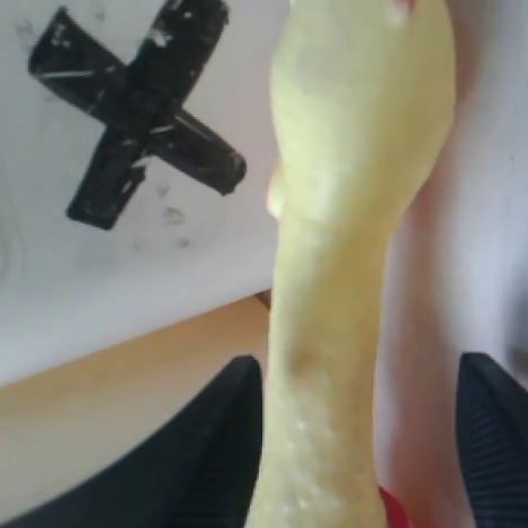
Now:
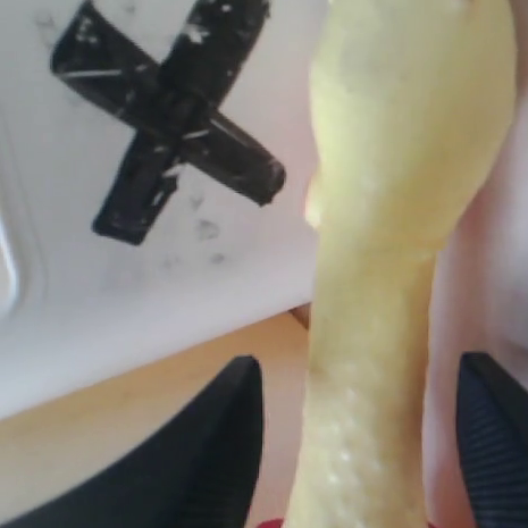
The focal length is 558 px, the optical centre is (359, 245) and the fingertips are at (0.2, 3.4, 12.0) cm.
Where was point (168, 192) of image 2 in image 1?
[136, 181]
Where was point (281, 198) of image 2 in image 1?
[242, 188]
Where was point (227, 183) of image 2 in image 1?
[191, 174]
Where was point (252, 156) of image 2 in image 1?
[214, 149]
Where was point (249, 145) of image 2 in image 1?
[211, 139]
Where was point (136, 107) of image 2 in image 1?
[106, 104]
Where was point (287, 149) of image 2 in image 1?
[248, 143]
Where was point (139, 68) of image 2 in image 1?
[108, 69]
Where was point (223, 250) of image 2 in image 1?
[188, 235]
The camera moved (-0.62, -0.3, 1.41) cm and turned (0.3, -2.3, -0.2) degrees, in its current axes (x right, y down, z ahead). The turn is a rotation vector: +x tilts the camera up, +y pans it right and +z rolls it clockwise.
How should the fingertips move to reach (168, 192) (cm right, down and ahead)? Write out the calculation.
In image 1: (136, 181)
Lens distortion: small
Corrected for the turn = (136, 181) rotated by (-0.3, 2.3, 0.2) degrees = (162, 184)
Parallax in y = 184 − 192 = -8 px, too small to triangulate
Estimated depth ≈ 12.1 cm
Right of the camera = (x − centre x) × depth / focal length = (168 − 359) × 12.1 / 558 = -4.1 cm
Down from the camera = (y − centre y) × depth / focal length = (192 − 245) × 12.1 / 558 = -1.1 cm
Offset = (right, down, depth) − fingertips = (-4.1, -1.1, 12.1) − (0.2, 3.4, 12.0) = (-4.3, -4.5, 0.1) cm
Would closing now pinch that exact spot? no
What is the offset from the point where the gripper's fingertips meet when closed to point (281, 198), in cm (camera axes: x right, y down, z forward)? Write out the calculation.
In image 1: (242, 188)
Lens distortion: small
Corrected for the turn = (242, 188) rotated by (-0.3, 2.3, 0.2) degrees = (265, 191)
Parallax in x = 265 − 281 = -16 px
Pixels from centre = 265 − 359 = -94 px
Depth = (focal length × move right − pixels from centre × move ahead) / parallax = (558 × (-0.62) − (-94) × 1.41) / (-16) = (-345.96 − (-132.54)) / (-16) = -213.42 / (-16) = 13.3 cm
Right of the camera = (x − centre x) × depth / focal length = (281 − 359) × 13.3 / 558 = -1.9 cm
Down from the camera = (y − centre y) × depth / focal length = (198 − 245) × 13.3 / 558 = -1.1 cm
Offset = (right, down, depth) − fingertips = (-1.9, -1.1, 13.3) − (0.2, 3.4, 12.0) = (-2.1, -4.5, 1.3) cm
Would closing now pinch that exact spot? no
